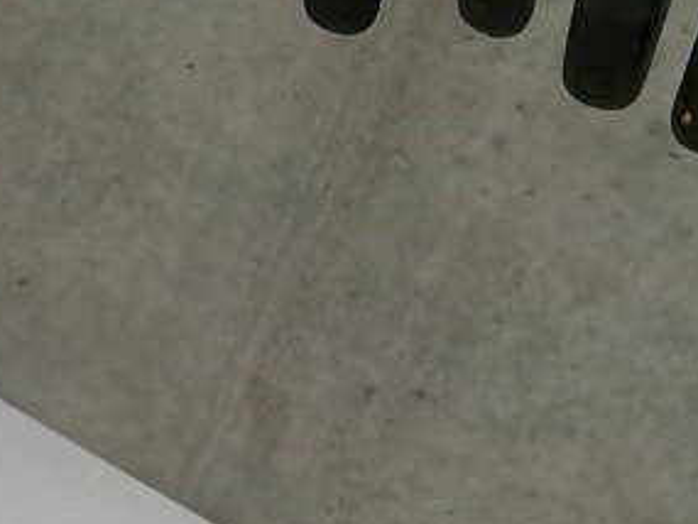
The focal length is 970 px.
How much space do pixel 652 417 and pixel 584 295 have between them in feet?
0.315

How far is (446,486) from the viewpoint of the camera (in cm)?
70.1

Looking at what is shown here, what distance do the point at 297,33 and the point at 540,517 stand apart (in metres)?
0.399

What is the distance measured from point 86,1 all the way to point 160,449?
0.367m

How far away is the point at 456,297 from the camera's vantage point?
70.3 centimetres

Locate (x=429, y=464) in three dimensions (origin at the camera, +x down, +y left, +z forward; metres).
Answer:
(0.149, -0.059, 0.705)

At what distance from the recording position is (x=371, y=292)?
0.722m

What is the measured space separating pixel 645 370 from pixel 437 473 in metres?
0.164

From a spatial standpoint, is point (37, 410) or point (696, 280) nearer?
point (696, 280)

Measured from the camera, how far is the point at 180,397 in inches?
30.08

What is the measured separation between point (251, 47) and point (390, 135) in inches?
5.16

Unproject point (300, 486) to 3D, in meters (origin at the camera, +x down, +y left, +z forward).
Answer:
(0.173, 0.038, 0.733)

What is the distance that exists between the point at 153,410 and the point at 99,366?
60 mm

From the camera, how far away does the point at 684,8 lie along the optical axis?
0.666 meters

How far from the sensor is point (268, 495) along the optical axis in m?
0.740

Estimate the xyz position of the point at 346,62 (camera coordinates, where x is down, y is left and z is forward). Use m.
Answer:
(-0.145, 0.003, 0.734)

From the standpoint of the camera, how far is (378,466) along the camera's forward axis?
71.6 cm

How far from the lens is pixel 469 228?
70.3 centimetres

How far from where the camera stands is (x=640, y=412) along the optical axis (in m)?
0.665
